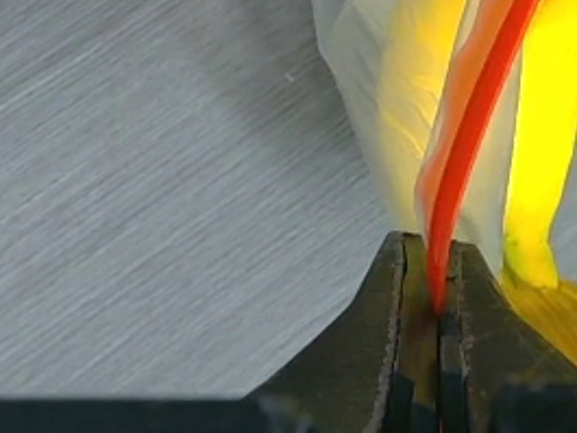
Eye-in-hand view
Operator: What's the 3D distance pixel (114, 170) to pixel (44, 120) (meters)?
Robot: The straight-line distance between pixel (114, 170) and pixel (44, 120) is 0.031 meters.
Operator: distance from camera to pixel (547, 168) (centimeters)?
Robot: Along the camera's viewing axis, pixel (547, 168) is 24.9 centimeters out.
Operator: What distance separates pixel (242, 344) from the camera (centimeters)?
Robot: In this image, the depth of pixel (242, 344) is roughly 38.1 centimeters.
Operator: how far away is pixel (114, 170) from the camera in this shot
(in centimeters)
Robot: In camera coordinates, pixel (114, 170) has a depth of 33.7 centimeters.
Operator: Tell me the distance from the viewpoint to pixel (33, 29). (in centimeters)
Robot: The z-distance from the camera to pixel (33, 29) is 31.0 centimeters.
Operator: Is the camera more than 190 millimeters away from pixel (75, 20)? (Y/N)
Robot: Y.
